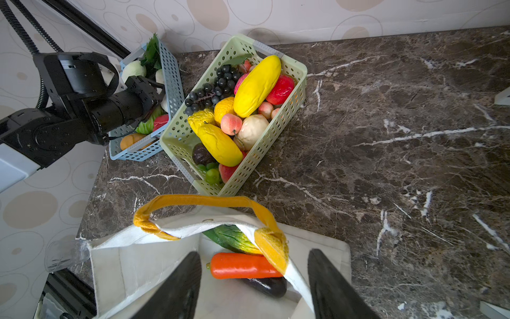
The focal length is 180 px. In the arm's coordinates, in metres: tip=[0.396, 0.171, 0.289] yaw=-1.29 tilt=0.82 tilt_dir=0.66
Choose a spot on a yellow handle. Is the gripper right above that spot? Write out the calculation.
Yellow handle: at (270, 237)
Going straight down, the gripper lands at: (279, 242)
Offset right in the picture ≈ -0.008 m
Offset up in the picture ≈ 0.003 m
Picture right, in the arm's axes = (cos(yaw), sin(yaw)) = (cos(-1.29), sin(-1.29)) = (0.277, -0.961)
Picture up, in the arm's axes = (-sin(yaw), cos(yaw)) = (0.961, 0.277)
Move = offset right · picture right + offset up · picture up = -0.008 · (0.277, -0.961) + 0.003 · (0.961, 0.277) = (0.001, 0.009) m
New position = tip + move = (0.396, 0.171) + (0.001, 0.009) = (0.397, 0.180) m
Length of the move = √(0.001² + 0.009²) = 0.009 m
Lined up (within 0.02 m)? 0.009 < 0.02, so yes
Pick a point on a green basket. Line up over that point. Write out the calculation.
Green basket: at (178, 140)
Going straight down, the gripper lands at: (279, 242)
Offset right in the picture ≈ -0.287 m
Offset up in the picture ≈ 0.187 m
Picture right, in the arm's axes = (cos(yaw), sin(yaw)) = (cos(-1.29), sin(-1.29)) = (0.277, -0.961)
Picture up, in the arm's axes = (-sin(yaw), cos(yaw)) = (0.961, 0.277)
Move = offset right · picture right + offset up · picture up = -0.287 · (0.277, -0.961) + 0.187 · (0.961, 0.277) = (0.100, 0.328) m
New position = tip + move = (0.396, 0.171) + (0.100, 0.328) = (0.496, 0.499) m
Length of the move = √(0.100² + 0.328²) = 0.343 m
Already lined up (within 0.02 m)? 0.343 ≥ 0.02, so no
